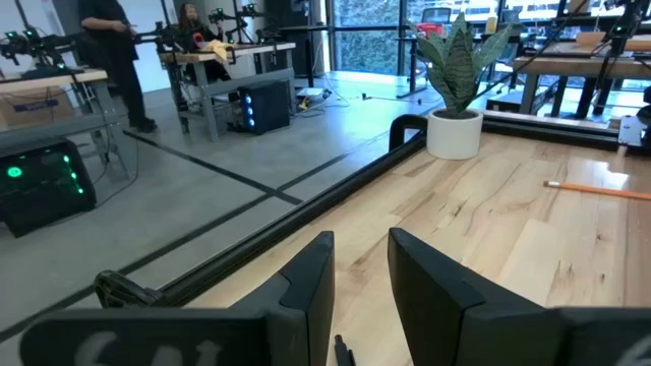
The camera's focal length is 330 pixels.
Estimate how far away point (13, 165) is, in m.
2.10
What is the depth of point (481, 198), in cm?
47.4
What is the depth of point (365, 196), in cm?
49.6
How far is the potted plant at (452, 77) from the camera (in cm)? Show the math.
True size ≈ 22.2 cm
Opposite edges: (431, 154), (466, 27)
Size in the image = √((466 − 431)² + (154 − 27)²) = 132 px
Distance from the camera = focal length × true size / size in the image = 330 × 22.2 / 132 = 55.5 cm
